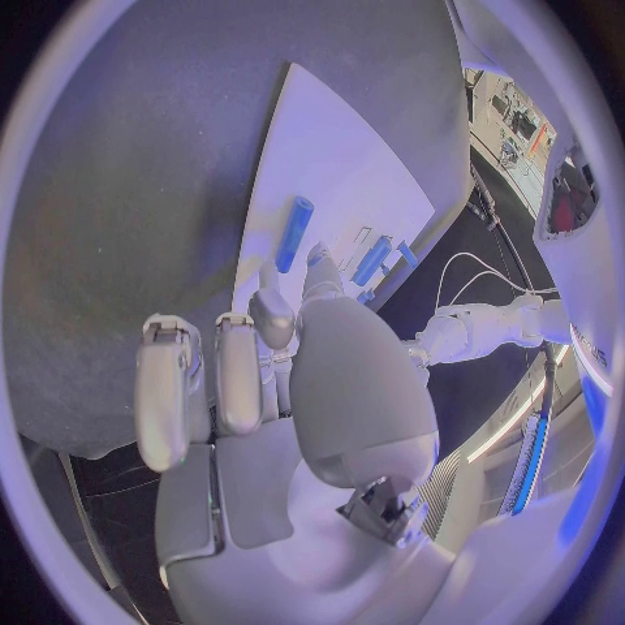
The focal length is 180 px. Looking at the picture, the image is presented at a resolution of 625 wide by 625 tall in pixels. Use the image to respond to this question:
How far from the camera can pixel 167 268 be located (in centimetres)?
9.1

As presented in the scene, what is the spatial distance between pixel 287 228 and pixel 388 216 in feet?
0.51

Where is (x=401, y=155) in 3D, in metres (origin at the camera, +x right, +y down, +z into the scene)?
(0.094, -0.123, 0.131)

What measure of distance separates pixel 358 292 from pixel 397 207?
163 millimetres

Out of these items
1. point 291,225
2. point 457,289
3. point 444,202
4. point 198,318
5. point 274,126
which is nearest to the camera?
point 274,126

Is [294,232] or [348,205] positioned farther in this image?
[348,205]

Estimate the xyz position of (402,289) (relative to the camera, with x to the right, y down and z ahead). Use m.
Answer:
(0.460, -0.083, 0.752)

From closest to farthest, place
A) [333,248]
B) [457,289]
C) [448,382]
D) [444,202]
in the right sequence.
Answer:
[333,248]
[444,202]
[457,289]
[448,382]

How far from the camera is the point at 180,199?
0.07 meters

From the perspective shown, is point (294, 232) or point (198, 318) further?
point (198, 318)

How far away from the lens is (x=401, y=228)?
24.5 cm

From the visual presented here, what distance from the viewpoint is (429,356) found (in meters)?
0.34

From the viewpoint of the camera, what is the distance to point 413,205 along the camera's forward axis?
21.5 centimetres

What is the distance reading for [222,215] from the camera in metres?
0.09

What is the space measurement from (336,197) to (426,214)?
262 mm

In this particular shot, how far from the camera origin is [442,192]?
24.5 centimetres

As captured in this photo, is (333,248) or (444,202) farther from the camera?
(444,202)

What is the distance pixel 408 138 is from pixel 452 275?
69.4 centimetres

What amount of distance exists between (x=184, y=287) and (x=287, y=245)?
0.261 feet

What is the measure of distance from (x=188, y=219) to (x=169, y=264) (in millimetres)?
29

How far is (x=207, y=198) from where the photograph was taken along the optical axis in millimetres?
80

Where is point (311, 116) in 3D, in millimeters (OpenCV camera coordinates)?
(4, -86, 74)

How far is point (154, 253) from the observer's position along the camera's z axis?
78 mm
